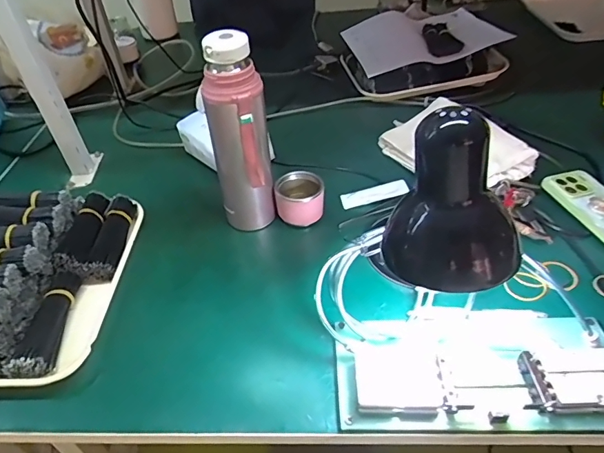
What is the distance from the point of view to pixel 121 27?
1116 millimetres

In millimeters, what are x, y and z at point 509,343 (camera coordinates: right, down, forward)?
(212, 120, 469)

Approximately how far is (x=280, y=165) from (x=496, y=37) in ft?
1.770

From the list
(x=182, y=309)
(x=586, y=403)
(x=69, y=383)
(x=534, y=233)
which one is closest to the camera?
(x=586, y=403)

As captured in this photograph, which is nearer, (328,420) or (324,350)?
(328,420)

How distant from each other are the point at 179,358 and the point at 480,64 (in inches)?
29.63

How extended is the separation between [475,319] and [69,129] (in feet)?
2.149

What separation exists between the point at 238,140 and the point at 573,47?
1.018 meters

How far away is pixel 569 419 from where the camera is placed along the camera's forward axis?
0.415m

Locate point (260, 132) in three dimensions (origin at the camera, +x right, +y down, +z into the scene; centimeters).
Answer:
(-5.3, -11.9, 55.7)

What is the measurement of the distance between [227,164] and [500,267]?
1.122 feet

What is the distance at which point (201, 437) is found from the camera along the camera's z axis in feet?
1.403

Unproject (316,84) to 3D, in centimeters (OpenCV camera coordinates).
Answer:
(3.2, -31.5, 98.1)

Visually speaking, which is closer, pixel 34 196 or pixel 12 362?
pixel 12 362

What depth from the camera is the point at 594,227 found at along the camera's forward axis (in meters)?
0.600

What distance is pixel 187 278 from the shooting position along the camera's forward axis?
581mm

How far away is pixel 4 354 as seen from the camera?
0.450 meters

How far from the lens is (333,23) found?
48.61 inches

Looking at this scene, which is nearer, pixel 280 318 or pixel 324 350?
pixel 324 350

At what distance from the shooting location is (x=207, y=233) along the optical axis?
2.117 feet

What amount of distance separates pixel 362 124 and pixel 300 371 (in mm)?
497

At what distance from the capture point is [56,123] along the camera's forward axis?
680 millimetres

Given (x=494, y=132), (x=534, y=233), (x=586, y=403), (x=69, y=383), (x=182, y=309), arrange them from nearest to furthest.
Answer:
(x=586, y=403) < (x=69, y=383) < (x=182, y=309) < (x=534, y=233) < (x=494, y=132)
